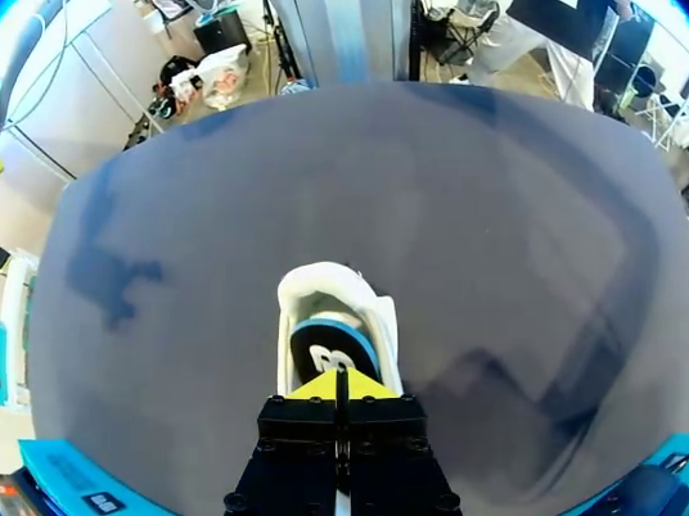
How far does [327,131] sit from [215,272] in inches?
9.20

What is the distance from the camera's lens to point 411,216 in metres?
0.281

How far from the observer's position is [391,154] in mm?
314

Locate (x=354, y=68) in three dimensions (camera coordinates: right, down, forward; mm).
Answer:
(26, -499, 590)

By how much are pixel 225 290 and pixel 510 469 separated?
363 millimetres

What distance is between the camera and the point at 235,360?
250 mm

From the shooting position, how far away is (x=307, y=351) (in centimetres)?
14.9

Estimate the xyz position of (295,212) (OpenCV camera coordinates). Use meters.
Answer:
(-0.056, -0.052, 0.302)

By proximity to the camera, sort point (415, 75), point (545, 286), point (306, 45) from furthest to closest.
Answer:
point (415, 75), point (306, 45), point (545, 286)

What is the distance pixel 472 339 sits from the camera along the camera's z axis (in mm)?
228

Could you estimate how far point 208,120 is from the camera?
0.403m

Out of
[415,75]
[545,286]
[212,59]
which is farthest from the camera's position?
[212,59]

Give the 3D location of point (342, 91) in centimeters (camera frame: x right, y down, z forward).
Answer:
(-0.3, -26.6, 37.6)

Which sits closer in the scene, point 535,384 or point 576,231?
point 535,384

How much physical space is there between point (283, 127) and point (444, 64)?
74.39 inches

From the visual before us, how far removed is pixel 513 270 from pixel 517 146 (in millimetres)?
189

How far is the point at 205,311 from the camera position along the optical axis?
0.274 metres

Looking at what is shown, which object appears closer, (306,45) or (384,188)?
(384,188)

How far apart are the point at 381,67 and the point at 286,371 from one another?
770mm

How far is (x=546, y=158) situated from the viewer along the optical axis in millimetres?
289

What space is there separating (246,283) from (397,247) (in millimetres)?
164

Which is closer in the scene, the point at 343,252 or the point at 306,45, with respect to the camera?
the point at 343,252

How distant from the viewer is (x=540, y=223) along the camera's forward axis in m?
0.258
